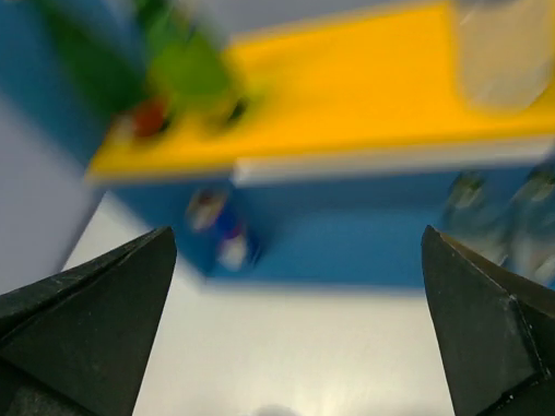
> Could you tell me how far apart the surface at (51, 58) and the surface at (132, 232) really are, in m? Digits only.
0.419
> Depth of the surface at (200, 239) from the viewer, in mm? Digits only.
655
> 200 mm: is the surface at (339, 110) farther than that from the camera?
yep
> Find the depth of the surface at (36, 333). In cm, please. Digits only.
8.1
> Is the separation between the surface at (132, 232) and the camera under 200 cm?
yep
